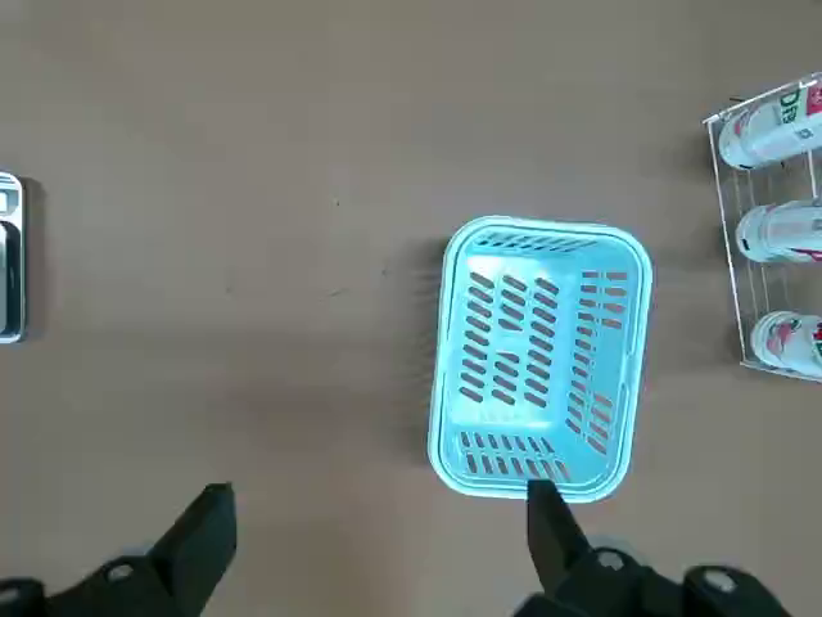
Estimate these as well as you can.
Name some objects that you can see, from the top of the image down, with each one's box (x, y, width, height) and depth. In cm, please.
- white wire rack: [704, 73, 118, 309]; 62.5 cm
- white bottle: [718, 85, 104, 85]; 49.8 cm
- white bottle: [736, 199, 86, 63]; 50.7 cm
- light blue plastic basket: [429, 217, 223, 286]; 61.5 cm
- white bottle: [750, 311, 72, 67]; 54.8 cm

